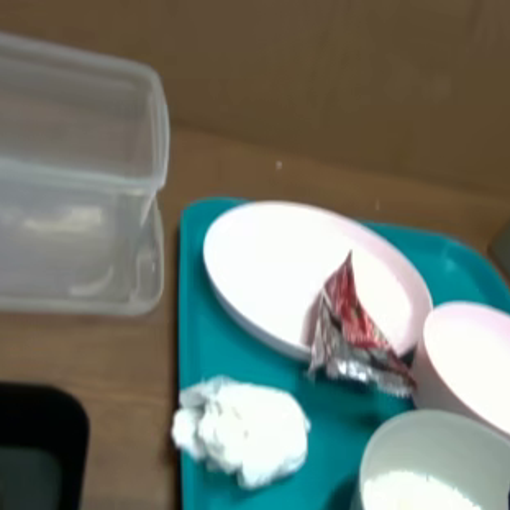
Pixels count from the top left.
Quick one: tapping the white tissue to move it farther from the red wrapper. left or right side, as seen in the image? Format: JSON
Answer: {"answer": "right"}
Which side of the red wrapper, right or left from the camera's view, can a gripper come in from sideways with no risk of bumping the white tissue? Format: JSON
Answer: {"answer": "right"}
